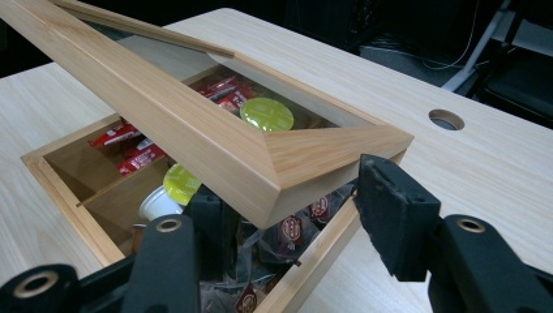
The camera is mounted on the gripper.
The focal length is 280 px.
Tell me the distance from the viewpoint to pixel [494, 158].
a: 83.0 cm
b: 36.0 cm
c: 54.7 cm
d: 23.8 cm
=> b
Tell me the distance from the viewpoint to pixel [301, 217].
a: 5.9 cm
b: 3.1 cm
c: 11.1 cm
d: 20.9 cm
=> d
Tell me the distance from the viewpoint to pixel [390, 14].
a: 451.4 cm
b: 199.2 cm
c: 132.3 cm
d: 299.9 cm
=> b
